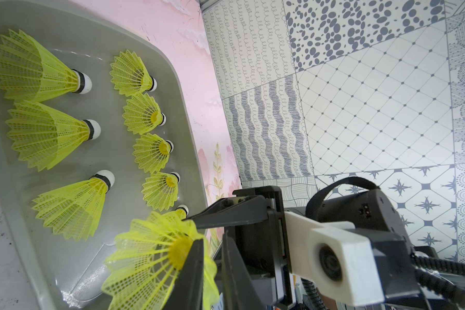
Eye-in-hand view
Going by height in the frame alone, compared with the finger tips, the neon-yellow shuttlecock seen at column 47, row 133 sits higher.
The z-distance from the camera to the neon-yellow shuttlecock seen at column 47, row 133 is 17.8 centimetres.
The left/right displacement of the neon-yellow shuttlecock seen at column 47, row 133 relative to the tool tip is 16.9 centimetres to the left.
